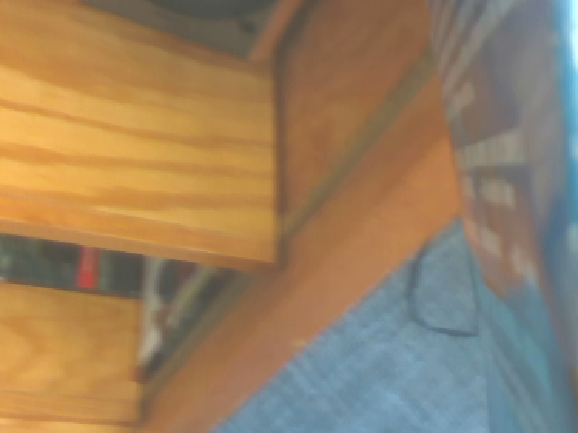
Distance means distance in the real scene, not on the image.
d(the point at column 242, row 258, the point at column 182, row 8) - 175 mm
the point at column 182, row 8/the point at column 401, row 185 farther from lens - the point at column 182, row 8
the point at column 242, row 258 distance from lens - 609 mm
the point at column 47, row 292 minus the point at column 324, row 8 depth - 303 mm
the point at column 375, row 85 observed depth - 537 mm
the point at column 319, row 316 z distance from camera - 558 mm
